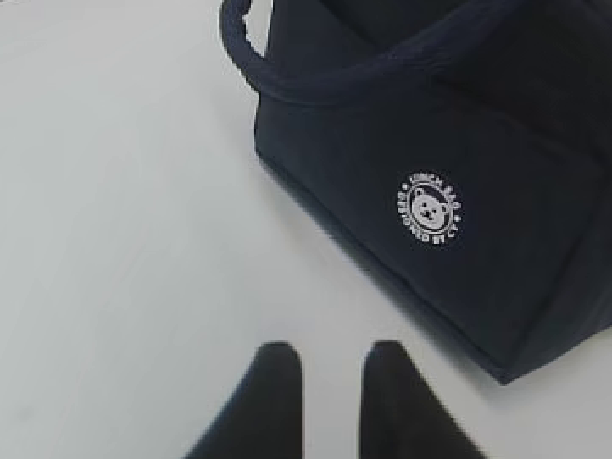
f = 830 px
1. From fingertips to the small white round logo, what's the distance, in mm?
259 mm
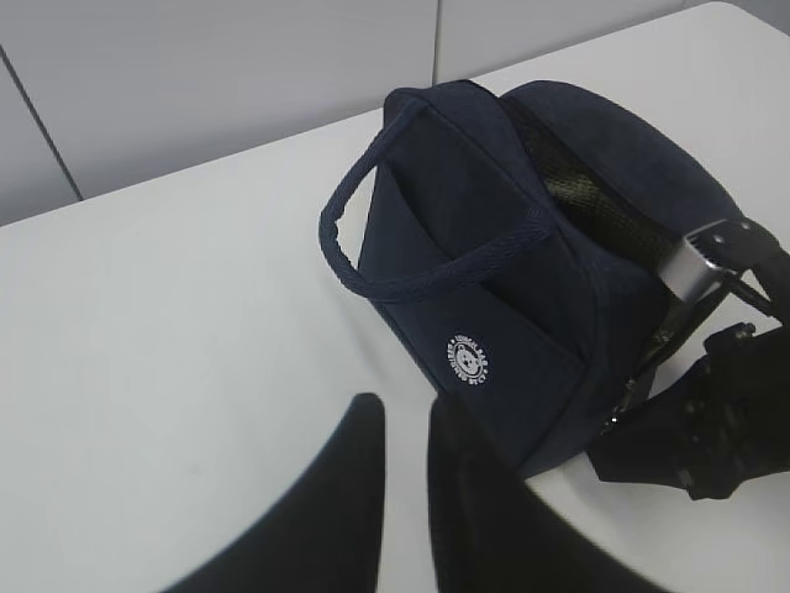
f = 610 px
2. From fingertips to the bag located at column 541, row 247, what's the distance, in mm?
181 mm
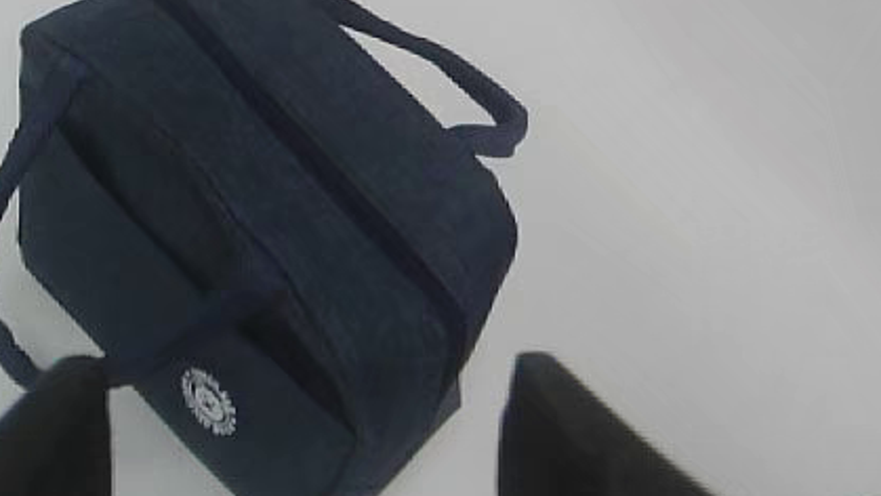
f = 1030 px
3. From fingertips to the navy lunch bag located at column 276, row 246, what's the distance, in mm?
252 mm
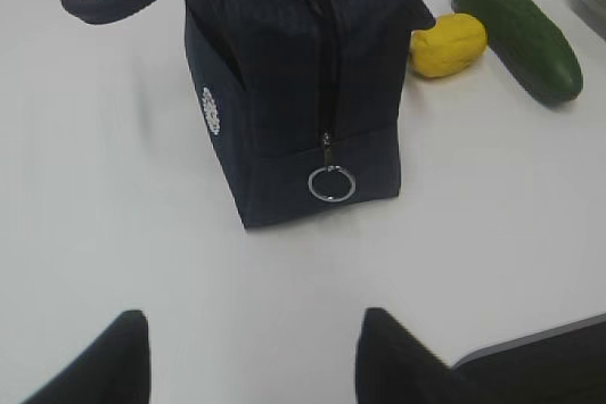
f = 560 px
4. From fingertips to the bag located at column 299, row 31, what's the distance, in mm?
221 mm
